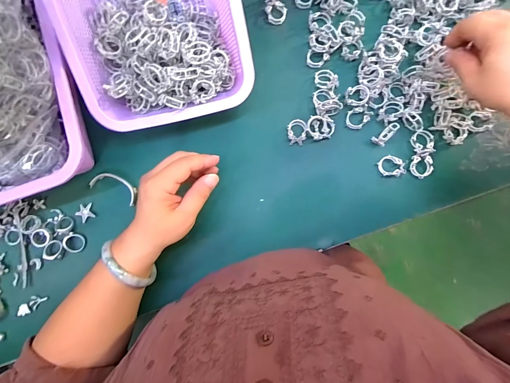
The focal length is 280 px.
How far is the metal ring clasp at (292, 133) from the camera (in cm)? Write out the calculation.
Opposite edges: (299, 119), (299, 145)
Physical size ≈ 3.4 cm
Size in pixels = 145 - 119 = 26 px
Distance = focal length · physical size / size in pixels = 280 · 3.4 / 26 = 36.6 cm
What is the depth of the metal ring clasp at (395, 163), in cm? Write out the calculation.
Opposite edges: (376, 165), (405, 165)
Physical size ≈ 3.7 cm
Size in pixels = 405 - 376 = 29 px
Distance = focal length · physical size / size in pixels = 280 · 3.7 / 29 = 35.7 cm
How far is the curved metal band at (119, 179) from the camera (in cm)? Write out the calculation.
Opposite edges: (90, 181), (136, 202)
Physical size ≈ 6.7 cm
Size in pixels = √((136 - 90)² + (202 - 181)²) = 51 px
Distance = focal length · physical size / size in pixels = 280 · 6.7 / 51 = 36.8 cm
